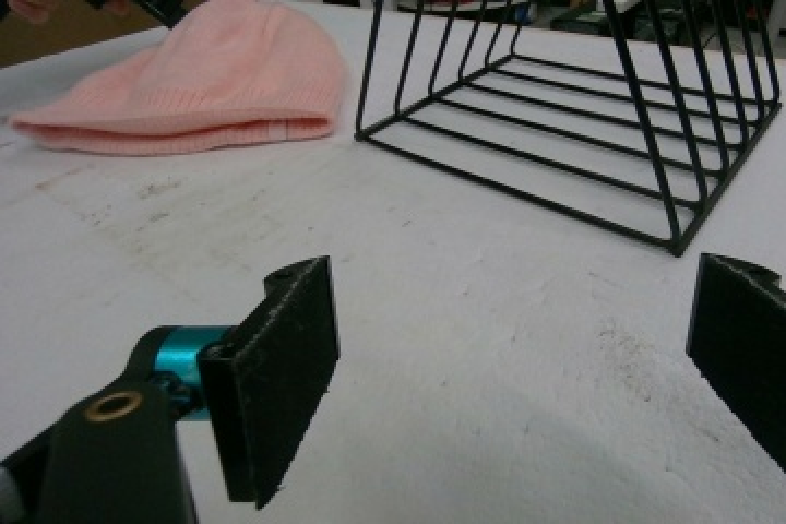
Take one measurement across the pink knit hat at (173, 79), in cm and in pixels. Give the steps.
Real span ≈ 18.0 cm
Edges: (69, 92), (340, 60)
Span in the image = √((340 - 69)² + (92 - 60)²) = 273 px
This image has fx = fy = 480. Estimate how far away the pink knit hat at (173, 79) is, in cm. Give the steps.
Depth = focal length · real span / span in the image = 480 · 18.0 / 273 = 31.6 cm
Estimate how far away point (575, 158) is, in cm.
24.5
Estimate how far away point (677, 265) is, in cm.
18.0
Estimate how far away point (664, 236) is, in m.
0.193
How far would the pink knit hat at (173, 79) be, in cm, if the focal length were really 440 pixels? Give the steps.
Depth = focal length · real span / span in the image = 440 · 18.0 / 273 = 29.0 cm
